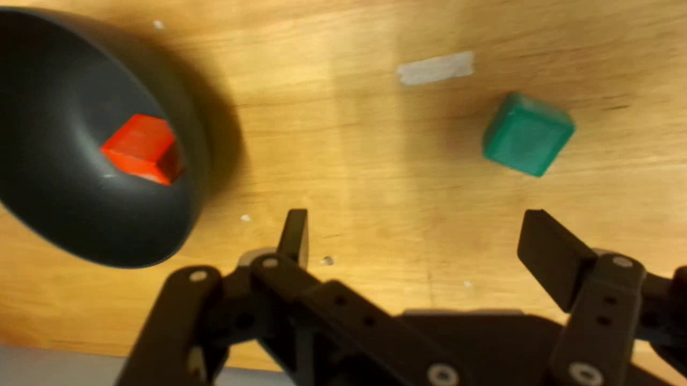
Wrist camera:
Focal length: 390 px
Q: Pixel column 443, row 249 — depth? Answer in a sentence.
A: The distance from the camera to pixel column 443, row 249 is 0.286 metres.
Q: what depth is the green block seen at column 529, row 134 at
Answer in a sentence.
A: The camera depth at the green block seen at column 529, row 134 is 0.201 metres.
Q: How far from the camera would you say pixel column 376, row 250 is? Answer in a sentence.
A: The photo places pixel column 376, row 250 at a depth of 0.302 metres.
Q: distance camera pixel column 643, row 95
Answer in a sentence.
A: Along the camera's viewing axis, pixel column 643, row 95 is 0.204 metres out.
Q: Order pixel column 248, row 291 and pixel column 277, row 155 by distance to the camera: which is closest? Answer in a sentence.
A: Between pixel column 277, row 155 and pixel column 248, row 291, the nearer to the camera turns out to be pixel column 248, row 291.
Q: Which object lies further away from the lens, pixel column 650, row 276 or pixel column 279, row 107? Answer in a sentence.
A: Of pixel column 650, row 276 and pixel column 279, row 107, the one farther from the camera is pixel column 279, row 107.
